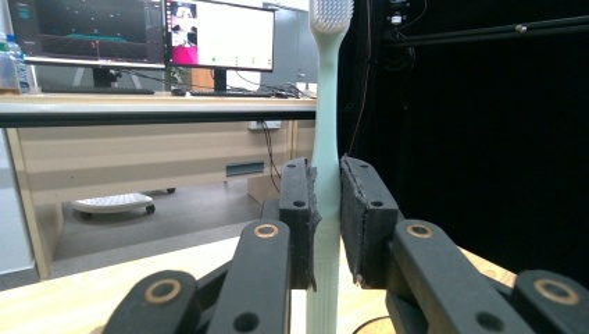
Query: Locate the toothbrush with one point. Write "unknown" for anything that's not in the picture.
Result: 327,125
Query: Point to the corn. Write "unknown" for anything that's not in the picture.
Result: unknown
